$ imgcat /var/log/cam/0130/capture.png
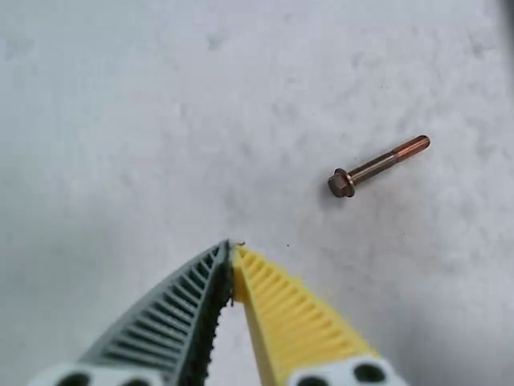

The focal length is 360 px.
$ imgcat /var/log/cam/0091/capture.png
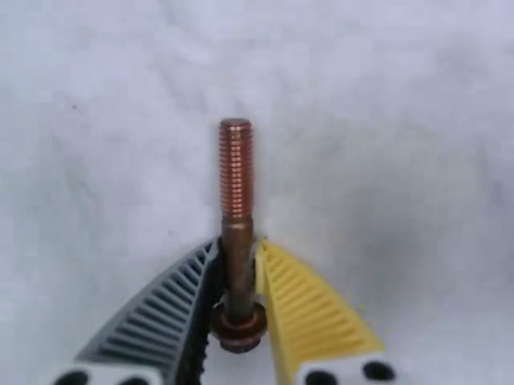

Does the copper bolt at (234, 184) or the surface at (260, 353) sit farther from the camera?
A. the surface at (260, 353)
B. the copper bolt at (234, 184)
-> A. the surface at (260, 353)
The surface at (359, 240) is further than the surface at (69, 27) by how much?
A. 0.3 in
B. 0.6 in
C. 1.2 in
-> C. 1.2 in
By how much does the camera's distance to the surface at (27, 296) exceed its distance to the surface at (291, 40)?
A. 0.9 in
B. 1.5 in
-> B. 1.5 in
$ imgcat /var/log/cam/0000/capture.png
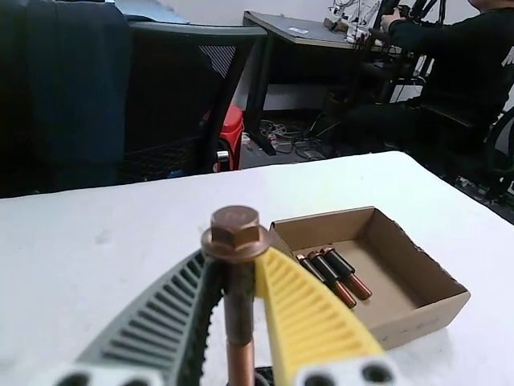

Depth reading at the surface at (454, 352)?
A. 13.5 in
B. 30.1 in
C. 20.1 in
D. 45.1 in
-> A. 13.5 in
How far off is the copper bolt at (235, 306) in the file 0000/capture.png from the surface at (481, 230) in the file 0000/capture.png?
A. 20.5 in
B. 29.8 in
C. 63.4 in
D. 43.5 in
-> A. 20.5 in
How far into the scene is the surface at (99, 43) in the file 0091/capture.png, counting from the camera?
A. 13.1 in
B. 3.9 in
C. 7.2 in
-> B. 3.9 in
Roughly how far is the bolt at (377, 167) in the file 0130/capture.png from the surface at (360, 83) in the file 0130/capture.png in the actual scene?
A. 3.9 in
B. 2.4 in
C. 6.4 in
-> B. 2.4 in
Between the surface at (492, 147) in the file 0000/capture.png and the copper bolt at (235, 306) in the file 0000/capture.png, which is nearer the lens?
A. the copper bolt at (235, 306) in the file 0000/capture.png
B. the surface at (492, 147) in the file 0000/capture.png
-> A. the copper bolt at (235, 306) in the file 0000/capture.png
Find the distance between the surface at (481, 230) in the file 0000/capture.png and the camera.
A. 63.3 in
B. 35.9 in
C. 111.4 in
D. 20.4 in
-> D. 20.4 in
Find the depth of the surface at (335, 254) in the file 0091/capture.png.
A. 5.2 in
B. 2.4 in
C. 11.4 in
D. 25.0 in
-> A. 5.2 in
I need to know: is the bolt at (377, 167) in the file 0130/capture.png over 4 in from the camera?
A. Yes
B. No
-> A. Yes
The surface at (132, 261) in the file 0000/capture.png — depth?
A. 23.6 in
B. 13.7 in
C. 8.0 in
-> B. 13.7 in
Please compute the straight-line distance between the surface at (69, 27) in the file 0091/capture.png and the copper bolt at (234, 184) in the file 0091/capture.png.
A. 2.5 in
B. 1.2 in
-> A. 2.5 in
